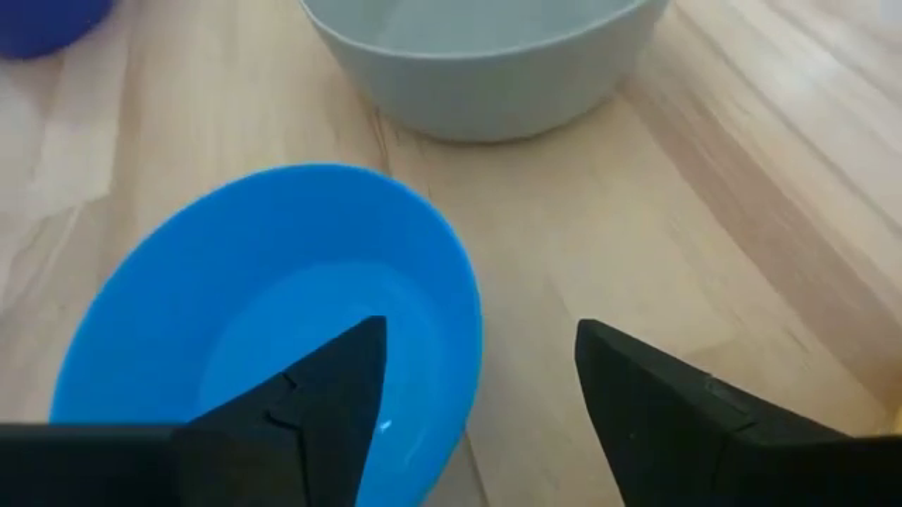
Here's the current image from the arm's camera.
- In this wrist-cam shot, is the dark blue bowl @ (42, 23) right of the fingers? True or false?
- False.
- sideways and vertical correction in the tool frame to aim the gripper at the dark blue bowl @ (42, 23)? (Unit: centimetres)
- 26.4 centimetres left, 9.2 centimetres up.
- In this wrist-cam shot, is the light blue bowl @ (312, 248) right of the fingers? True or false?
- False.
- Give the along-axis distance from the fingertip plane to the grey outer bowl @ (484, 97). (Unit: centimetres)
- Roughly 7.4 centimetres.
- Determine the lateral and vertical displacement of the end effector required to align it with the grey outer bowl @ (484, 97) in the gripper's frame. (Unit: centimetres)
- 0.2 centimetres right, 5.1 centimetres up.
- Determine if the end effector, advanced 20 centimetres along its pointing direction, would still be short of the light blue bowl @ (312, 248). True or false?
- False.
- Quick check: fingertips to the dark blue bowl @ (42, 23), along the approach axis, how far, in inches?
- Roughly 8.7 inches.
